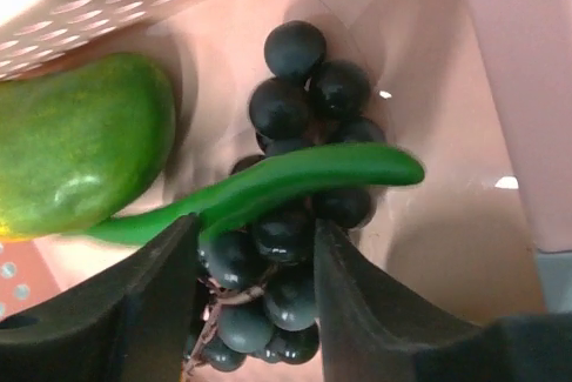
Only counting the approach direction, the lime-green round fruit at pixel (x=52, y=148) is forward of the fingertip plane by 1.2 inches.
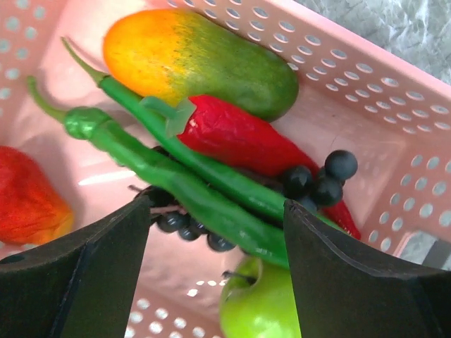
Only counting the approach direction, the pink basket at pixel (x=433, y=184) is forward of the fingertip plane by 1.0 inches.
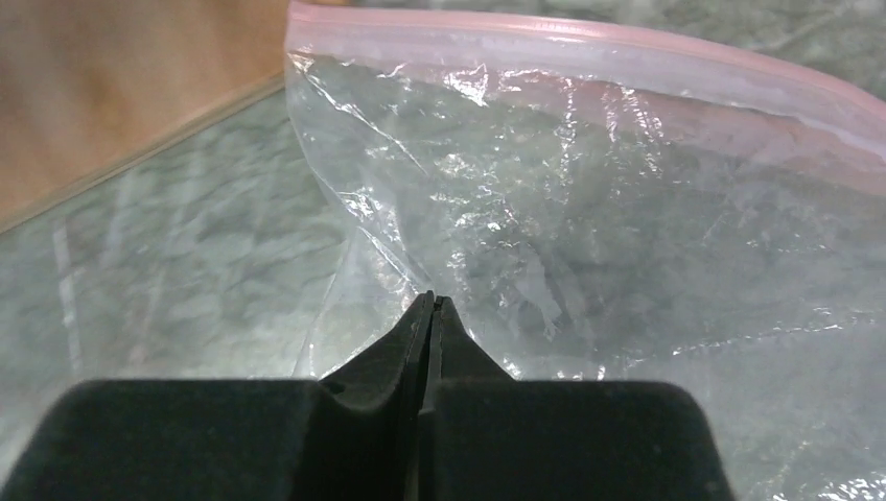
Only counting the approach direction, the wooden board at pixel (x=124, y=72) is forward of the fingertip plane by 3.4 inches.
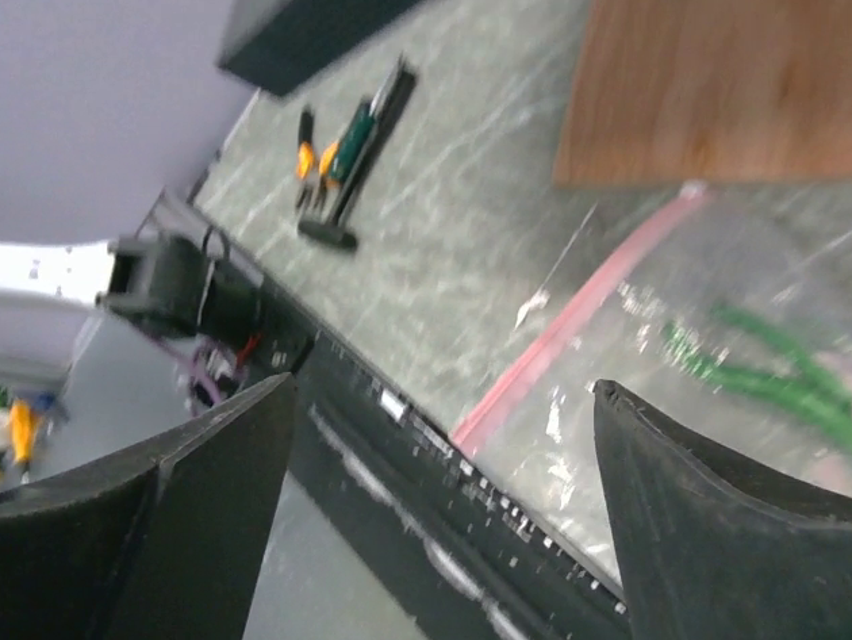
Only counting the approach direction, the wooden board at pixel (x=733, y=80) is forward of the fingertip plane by 12.7 inches.
